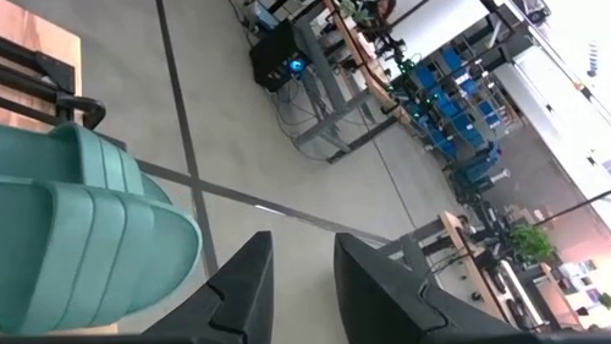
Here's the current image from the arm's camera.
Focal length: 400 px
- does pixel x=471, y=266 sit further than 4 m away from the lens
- No
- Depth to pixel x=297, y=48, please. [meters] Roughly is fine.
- Close to 3.4 m.
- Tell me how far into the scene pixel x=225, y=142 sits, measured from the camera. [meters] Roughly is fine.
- It's 2.6 m away.
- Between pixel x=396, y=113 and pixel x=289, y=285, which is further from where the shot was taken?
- pixel x=396, y=113
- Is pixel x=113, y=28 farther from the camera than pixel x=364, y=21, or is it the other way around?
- Pixel x=364, y=21 is further.
